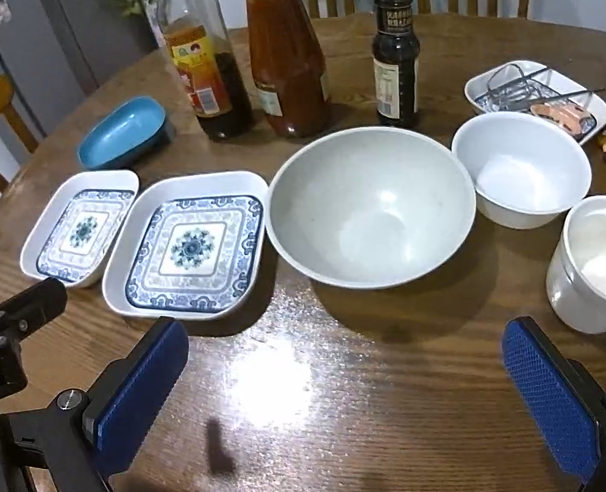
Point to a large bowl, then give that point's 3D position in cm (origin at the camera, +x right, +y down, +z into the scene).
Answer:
(371, 206), at (5.6, -3.2, 30.2)

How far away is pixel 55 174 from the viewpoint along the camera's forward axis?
46.9 cm

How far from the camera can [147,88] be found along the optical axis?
0.555m

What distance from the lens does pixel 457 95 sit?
1.254ft

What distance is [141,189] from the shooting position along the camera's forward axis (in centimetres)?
39.5

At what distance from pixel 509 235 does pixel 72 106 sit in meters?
1.475

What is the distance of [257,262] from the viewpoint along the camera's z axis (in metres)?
0.299

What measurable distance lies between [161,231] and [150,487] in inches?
9.02

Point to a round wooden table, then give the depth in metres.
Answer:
(411, 403), 0.216 metres

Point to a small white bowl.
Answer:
(522, 168)

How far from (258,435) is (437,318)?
14.4 centimetres

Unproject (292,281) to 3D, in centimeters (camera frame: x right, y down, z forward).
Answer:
(-0.8, 2.7, 28.8)

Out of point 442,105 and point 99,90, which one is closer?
point 442,105

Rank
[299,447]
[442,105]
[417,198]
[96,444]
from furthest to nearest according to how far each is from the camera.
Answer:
1. [442,105]
2. [417,198]
3. [299,447]
4. [96,444]

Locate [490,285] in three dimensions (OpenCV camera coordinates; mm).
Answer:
(135, 31, 248)

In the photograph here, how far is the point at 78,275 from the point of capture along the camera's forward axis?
1.102ft

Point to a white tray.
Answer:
(536,95)

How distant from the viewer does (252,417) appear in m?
0.232

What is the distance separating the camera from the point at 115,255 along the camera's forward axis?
0.319 m

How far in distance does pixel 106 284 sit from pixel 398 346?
246 mm

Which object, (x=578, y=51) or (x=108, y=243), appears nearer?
(x=108, y=243)
